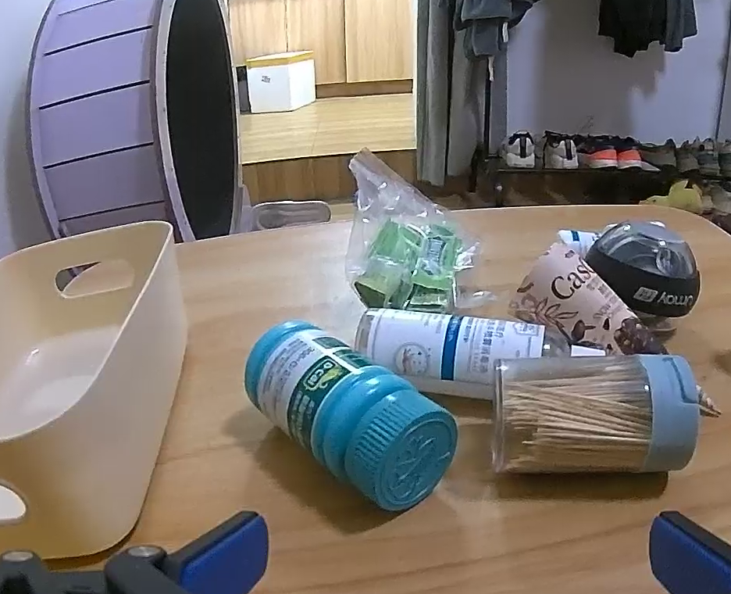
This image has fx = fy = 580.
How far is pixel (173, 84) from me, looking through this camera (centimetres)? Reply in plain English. I'd estimate 162.5 cm.
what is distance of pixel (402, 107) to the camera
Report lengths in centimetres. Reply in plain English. It's roughly 301.2 cm from the lens.
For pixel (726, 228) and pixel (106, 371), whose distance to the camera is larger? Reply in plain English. It's pixel (726, 228).
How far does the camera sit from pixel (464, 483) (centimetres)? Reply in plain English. I'd estimate 23.3 cm.
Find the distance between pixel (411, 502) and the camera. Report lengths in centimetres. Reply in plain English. The depth is 22.0 cm.
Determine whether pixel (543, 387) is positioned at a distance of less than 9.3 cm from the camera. No
